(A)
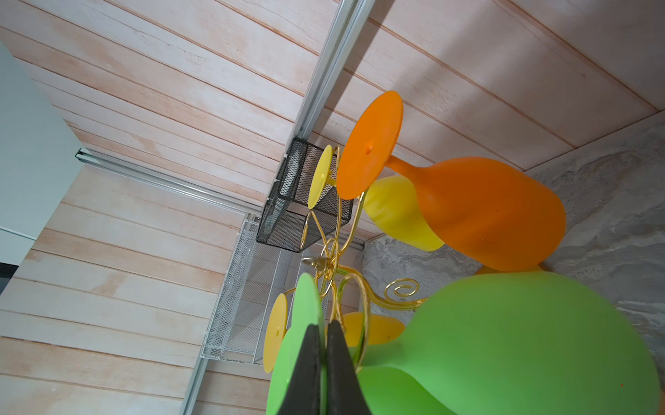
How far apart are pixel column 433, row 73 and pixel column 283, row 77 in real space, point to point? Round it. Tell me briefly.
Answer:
Estimated: 9 inches.
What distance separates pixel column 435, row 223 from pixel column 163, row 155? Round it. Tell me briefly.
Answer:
Just about 28 inches.
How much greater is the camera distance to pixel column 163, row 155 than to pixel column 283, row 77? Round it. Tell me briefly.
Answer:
About 11 inches.
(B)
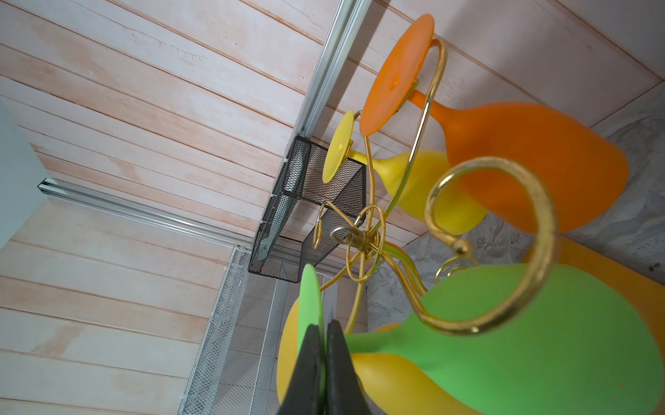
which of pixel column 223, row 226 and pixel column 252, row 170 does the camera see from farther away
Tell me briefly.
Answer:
That's pixel column 223, row 226.
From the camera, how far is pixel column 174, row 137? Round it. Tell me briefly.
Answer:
19 inches or so.
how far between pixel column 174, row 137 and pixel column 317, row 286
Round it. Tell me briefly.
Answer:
~20 inches
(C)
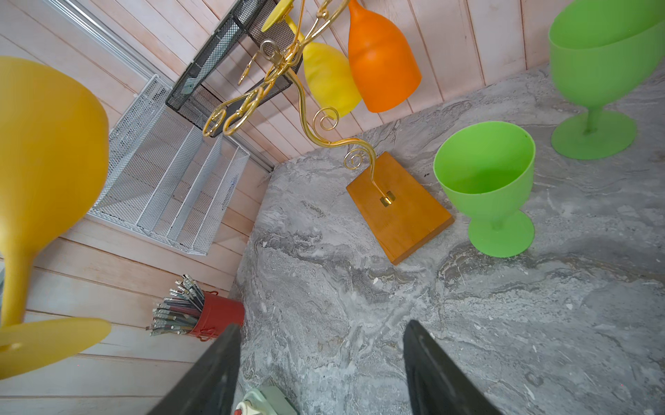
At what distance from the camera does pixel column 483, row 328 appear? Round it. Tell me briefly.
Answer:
Estimated at 12 inches.
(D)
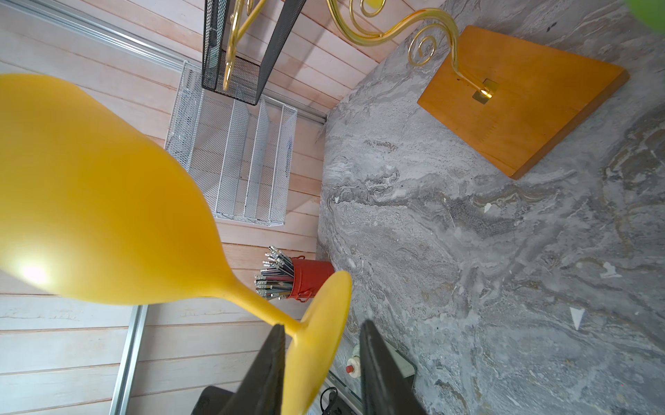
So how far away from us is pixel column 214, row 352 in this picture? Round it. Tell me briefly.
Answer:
Its depth is about 25 inches.
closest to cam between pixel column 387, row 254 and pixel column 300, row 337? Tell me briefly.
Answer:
Pixel column 300, row 337 is closer.
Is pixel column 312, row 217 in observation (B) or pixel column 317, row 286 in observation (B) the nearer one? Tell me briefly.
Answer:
Pixel column 317, row 286 in observation (B), I think.
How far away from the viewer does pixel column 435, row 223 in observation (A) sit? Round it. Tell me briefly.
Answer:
Approximately 8 inches.
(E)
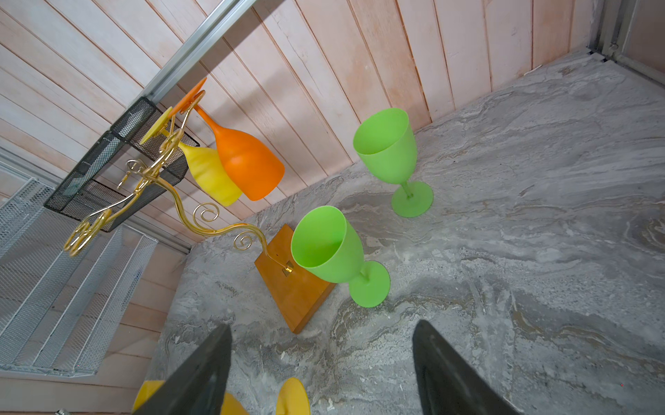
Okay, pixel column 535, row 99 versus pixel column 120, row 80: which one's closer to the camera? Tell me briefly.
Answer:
Looks like pixel column 535, row 99.
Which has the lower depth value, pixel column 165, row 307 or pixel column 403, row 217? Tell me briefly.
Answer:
Going with pixel column 403, row 217.
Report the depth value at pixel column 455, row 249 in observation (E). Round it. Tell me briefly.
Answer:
About 14 inches from the camera.
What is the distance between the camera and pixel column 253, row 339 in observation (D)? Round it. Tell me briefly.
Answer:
Roughly 27 inches from the viewpoint.
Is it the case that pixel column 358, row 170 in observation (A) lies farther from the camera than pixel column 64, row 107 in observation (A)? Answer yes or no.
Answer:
No.
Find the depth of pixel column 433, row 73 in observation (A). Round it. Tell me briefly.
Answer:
Close to 12 inches.
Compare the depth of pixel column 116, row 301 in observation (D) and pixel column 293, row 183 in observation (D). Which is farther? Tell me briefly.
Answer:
Pixel column 293, row 183 in observation (D) is more distant.
